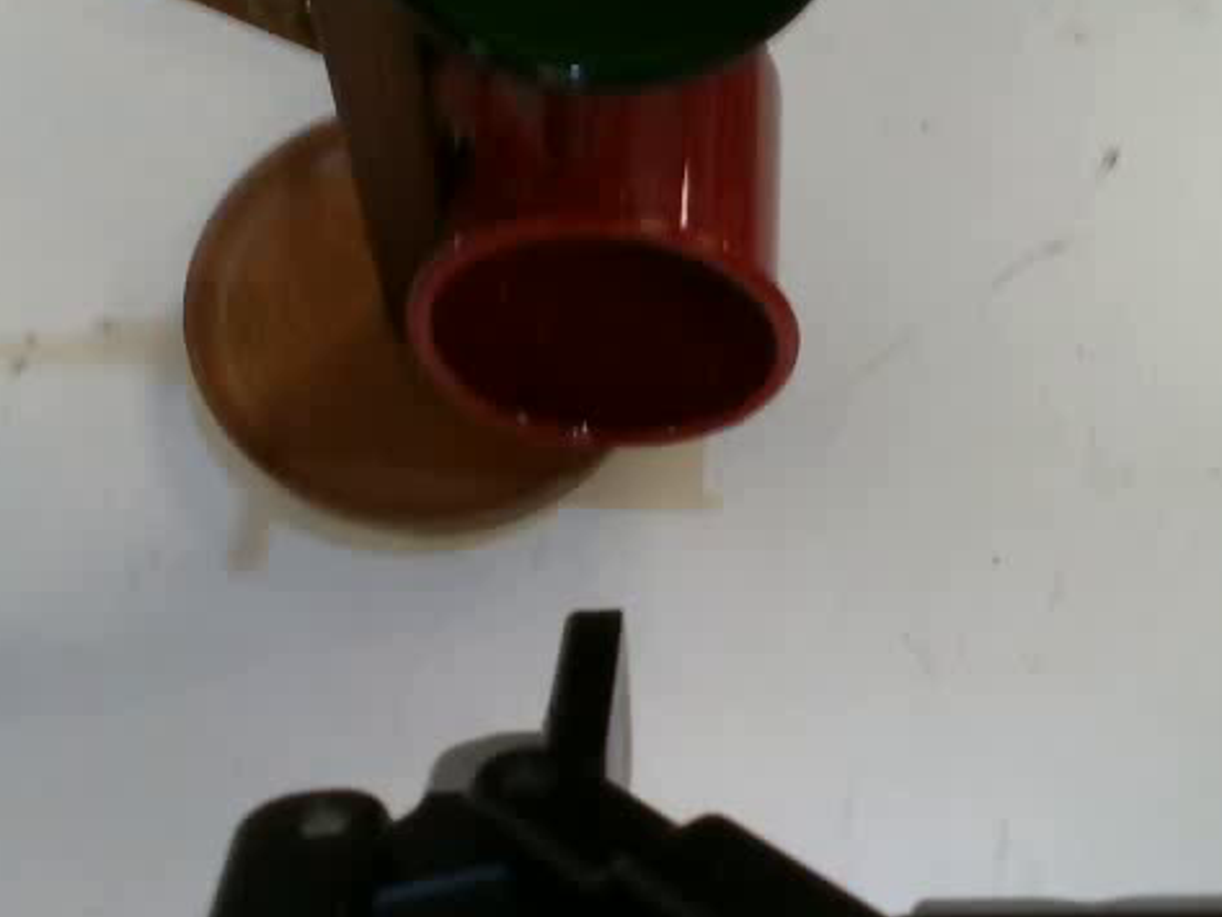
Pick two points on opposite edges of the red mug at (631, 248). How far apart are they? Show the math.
True size ≈ 8.1 cm
Endpoints: (435, 254), (774, 245)
Size in pixels = √((774 - 435)² + (254 - 245)²) = 339 px
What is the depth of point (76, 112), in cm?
53.1
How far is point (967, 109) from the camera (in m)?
0.534
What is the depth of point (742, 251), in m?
0.369
